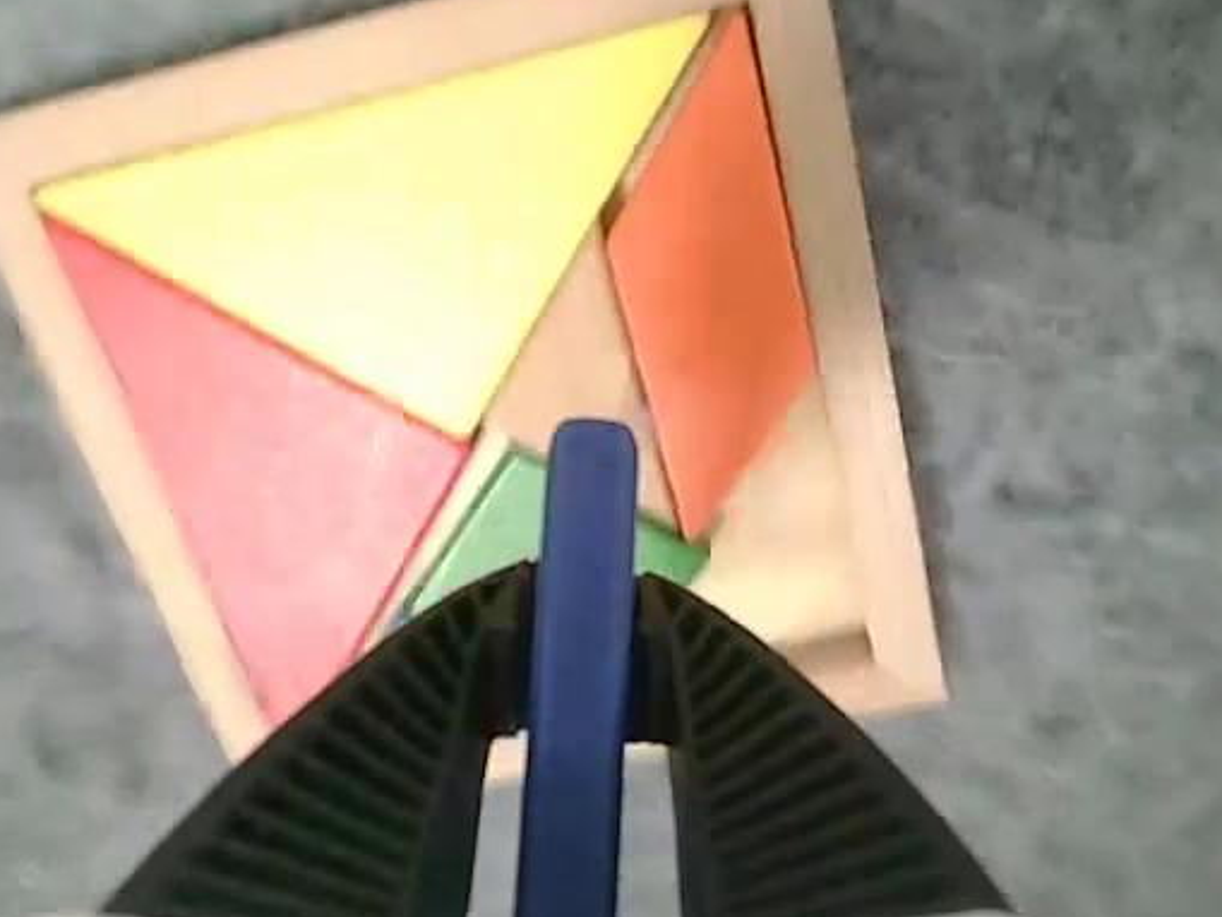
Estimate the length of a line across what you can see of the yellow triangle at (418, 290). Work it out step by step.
True size ≈ 5.0 cm
Edges: (369, 102), (457, 436)
Size in the image = √((457 − 369)² + (436 − 102)²) = 345 px
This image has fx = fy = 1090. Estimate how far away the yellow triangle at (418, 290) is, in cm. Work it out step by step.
Distance from the camera = focal length × true size ÷ size in the image = 1090 × 5.0 ÷ 345 = 15.8 cm
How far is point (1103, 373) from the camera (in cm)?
16.9
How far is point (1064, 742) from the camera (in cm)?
19.5
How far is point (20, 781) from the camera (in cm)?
21.7
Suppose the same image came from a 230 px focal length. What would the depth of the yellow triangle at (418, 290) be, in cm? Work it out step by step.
Distance from the camera = focal length × true size ÷ size in the image = 230 × 5.0 ÷ 345 = 3.3 cm
